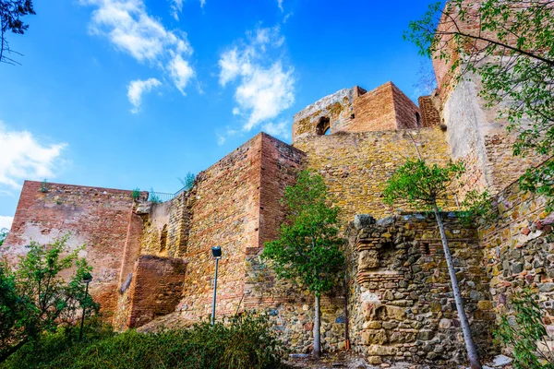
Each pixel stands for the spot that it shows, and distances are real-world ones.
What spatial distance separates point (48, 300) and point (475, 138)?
12.6 metres

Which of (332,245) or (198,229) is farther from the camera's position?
(198,229)

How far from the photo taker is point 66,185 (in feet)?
64.0

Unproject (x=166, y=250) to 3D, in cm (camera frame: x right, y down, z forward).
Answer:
(-451, 270, 1479)

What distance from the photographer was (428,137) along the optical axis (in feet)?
41.9

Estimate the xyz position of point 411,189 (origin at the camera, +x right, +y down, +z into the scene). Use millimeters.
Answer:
(2375, 90, 6391)

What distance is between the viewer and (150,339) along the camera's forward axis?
19.8 ft

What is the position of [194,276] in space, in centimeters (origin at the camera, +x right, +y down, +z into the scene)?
(-279, 310, 1219)

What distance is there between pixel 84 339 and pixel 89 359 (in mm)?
3785

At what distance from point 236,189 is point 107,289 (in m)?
10.1

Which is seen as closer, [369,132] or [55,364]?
[55,364]

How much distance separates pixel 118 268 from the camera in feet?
60.2

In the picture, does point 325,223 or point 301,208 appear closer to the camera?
point 325,223

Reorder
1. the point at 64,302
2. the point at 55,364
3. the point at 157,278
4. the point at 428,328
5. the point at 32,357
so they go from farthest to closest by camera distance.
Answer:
the point at 157,278 > the point at 64,302 > the point at 32,357 > the point at 55,364 > the point at 428,328

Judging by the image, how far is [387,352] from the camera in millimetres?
5727

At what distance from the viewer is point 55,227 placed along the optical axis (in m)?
18.4

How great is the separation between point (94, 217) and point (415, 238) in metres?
17.8

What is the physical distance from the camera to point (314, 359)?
693 centimetres

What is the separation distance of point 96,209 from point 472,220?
61.0 feet

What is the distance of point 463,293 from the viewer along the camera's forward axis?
5.93m

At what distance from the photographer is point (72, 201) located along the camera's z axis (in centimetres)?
1927

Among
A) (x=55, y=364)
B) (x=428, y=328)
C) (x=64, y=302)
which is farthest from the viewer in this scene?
(x=64, y=302)

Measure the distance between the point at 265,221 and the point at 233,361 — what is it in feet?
18.8
